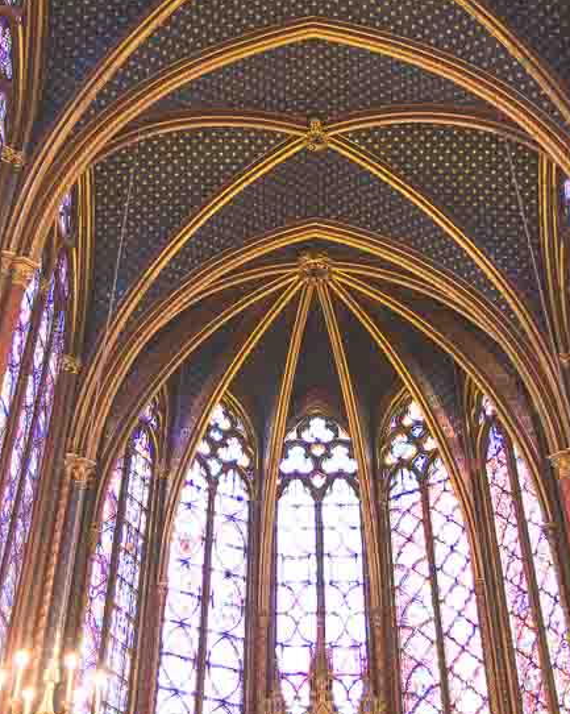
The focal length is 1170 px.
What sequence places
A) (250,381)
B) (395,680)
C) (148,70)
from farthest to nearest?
(250,381) → (395,680) → (148,70)

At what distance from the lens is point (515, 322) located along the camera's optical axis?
23.7m

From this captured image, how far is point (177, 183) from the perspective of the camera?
23649 mm

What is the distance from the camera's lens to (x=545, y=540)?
923 inches

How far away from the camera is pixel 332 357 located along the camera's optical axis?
94.9 feet

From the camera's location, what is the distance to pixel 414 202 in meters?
23.9

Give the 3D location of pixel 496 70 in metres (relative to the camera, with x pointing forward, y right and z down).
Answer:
(20.36, 3.70, -5.01)

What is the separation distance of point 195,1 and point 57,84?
2804mm

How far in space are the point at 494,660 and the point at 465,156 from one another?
1004cm

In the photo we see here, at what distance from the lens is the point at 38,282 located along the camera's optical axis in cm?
2104

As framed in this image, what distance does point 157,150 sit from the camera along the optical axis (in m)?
23.1

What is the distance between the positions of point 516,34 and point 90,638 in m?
13.4

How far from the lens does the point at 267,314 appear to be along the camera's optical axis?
27.8 metres

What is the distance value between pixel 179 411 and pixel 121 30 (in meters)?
10.2

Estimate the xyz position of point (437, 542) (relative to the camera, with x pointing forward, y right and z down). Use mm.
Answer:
(26376, 3426, 4144)

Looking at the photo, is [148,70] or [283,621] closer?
[148,70]

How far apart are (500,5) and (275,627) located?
13.7m

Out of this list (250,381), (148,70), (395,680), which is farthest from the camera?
(250,381)

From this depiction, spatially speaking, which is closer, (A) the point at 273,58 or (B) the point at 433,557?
(A) the point at 273,58

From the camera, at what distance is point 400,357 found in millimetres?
28032

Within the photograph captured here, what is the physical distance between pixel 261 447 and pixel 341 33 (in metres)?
10.9

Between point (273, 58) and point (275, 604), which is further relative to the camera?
point (275, 604)

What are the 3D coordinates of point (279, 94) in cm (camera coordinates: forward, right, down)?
(2254, -10, -509)
